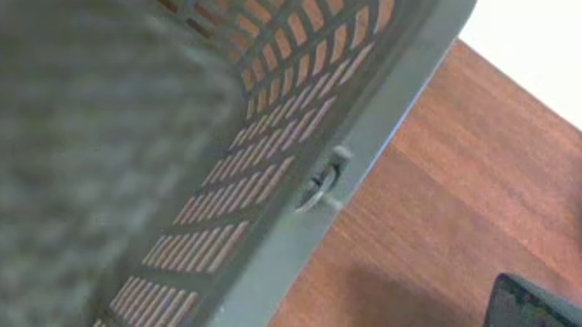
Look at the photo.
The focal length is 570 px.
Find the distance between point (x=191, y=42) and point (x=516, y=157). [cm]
It's about 34.6 cm.
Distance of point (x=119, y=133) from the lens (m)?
0.442 m, roughly.
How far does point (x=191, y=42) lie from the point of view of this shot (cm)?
The camera is 47.7 cm from point (x=191, y=42).
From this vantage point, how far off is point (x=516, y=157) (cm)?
Around 59.9 cm.
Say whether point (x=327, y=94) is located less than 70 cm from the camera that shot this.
yes
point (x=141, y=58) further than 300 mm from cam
yes
